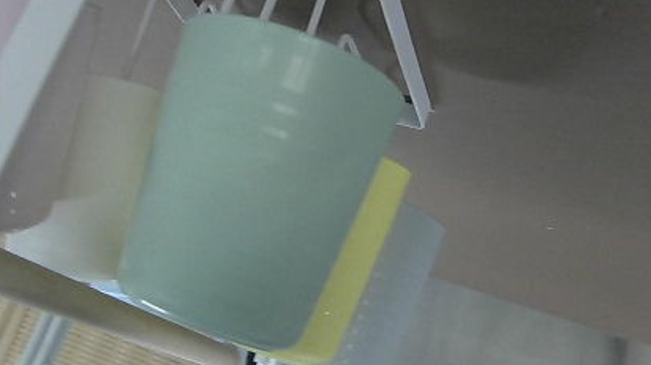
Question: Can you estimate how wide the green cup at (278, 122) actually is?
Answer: 2.4 inches

